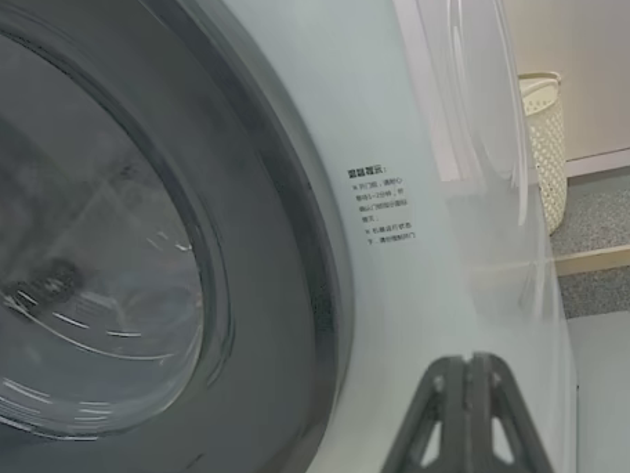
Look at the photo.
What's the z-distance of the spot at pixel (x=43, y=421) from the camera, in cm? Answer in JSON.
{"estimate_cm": 58.4}
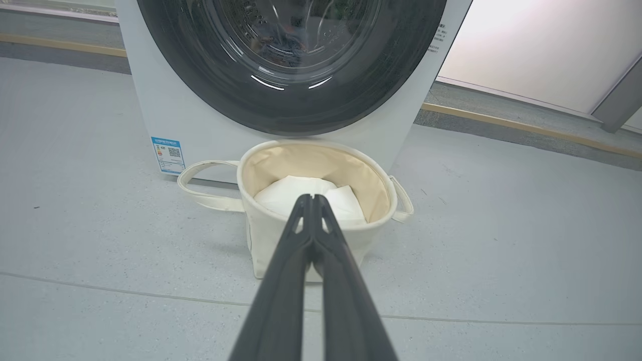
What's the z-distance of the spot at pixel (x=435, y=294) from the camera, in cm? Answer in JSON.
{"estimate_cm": 58.0}
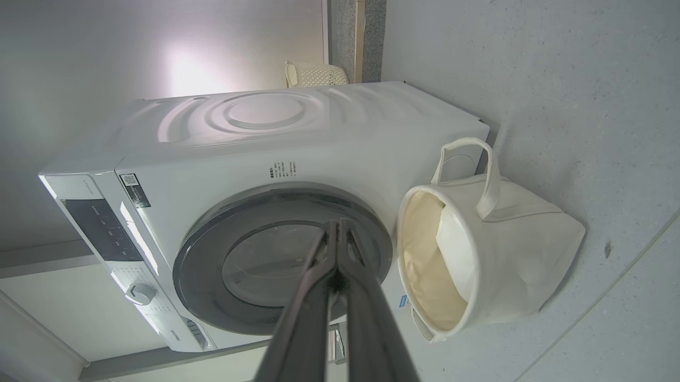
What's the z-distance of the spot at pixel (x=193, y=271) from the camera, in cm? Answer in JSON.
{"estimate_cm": 51.5}
